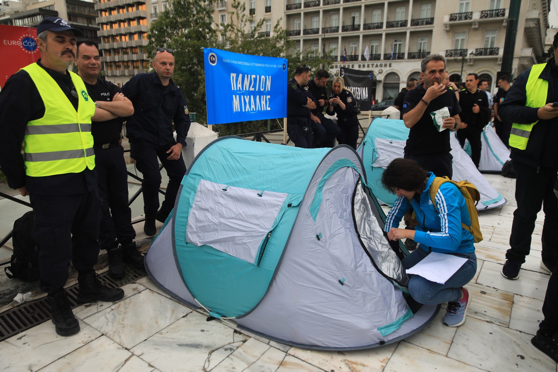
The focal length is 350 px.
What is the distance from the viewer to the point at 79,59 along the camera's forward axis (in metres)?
2.80

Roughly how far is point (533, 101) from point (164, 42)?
17.1 metres

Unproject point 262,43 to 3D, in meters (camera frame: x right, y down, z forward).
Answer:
(-0.78, -6.92, 16.80)

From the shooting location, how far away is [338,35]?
1421 inches

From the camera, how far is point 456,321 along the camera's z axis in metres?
2.52

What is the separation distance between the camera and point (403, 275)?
279cm

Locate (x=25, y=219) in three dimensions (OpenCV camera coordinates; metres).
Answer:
(-2.14, 0.28, 2.93)

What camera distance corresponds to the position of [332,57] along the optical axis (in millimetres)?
34062

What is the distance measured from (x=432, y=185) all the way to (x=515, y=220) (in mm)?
1309

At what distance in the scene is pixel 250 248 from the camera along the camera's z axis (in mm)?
2428

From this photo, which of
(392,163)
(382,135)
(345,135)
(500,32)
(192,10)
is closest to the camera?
(392,163)

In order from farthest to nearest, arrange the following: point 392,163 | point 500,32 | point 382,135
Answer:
point 500,32 > point 382,135 > point 392,163

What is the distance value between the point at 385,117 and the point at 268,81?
5652 millimetres

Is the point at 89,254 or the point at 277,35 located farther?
the point at 277,35

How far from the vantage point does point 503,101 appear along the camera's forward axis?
3.02 m

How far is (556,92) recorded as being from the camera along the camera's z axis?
2.70 metres

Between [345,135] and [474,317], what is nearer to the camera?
[474,317]

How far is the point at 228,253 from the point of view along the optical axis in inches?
99.4

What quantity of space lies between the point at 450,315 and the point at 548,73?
6.70ft

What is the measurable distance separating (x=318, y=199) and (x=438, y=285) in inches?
39.6

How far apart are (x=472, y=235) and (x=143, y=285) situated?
2689 millimetres

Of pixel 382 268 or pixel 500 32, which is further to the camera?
pixel 500 32

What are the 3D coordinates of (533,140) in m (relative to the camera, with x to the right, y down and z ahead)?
(2.06, -0.37, 2.80)
